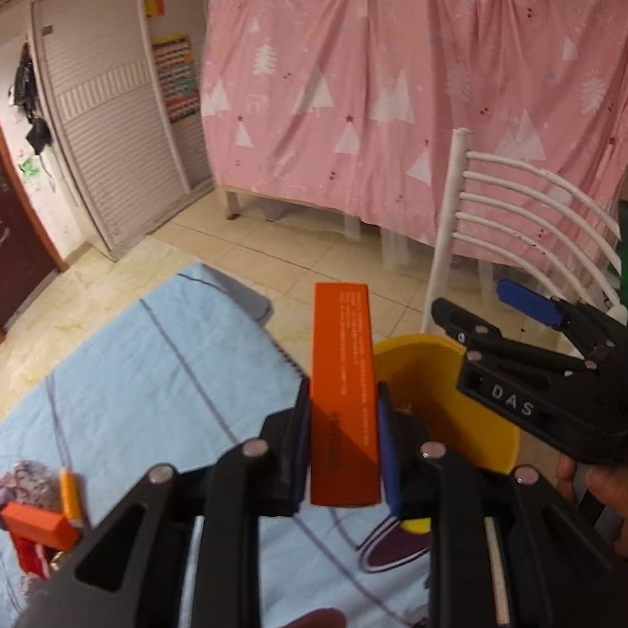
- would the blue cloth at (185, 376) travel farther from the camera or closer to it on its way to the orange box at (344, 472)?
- Closer.
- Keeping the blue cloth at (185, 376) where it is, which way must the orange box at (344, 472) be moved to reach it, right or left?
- Left.
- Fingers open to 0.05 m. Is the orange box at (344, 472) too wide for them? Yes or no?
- No.
